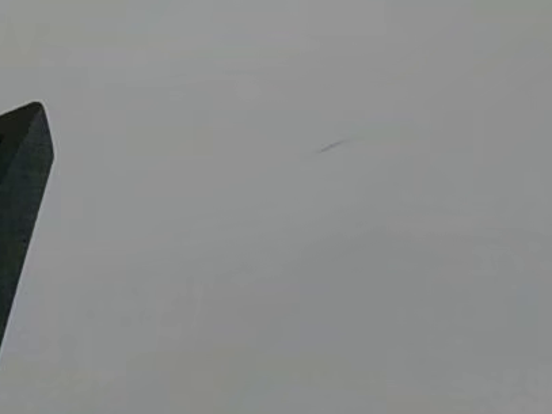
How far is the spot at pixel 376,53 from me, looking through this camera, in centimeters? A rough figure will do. Looks like 38 cm.
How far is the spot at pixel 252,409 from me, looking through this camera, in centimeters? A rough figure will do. Looks like 28 cm.
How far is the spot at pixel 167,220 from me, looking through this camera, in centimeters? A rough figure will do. Looks like 33 cm.
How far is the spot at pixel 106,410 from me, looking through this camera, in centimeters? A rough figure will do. Looks like 29 cm.
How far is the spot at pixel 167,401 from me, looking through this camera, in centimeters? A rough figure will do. Looks like 29 cm.
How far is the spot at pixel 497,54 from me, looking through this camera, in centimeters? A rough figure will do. Looks like 37 cm.
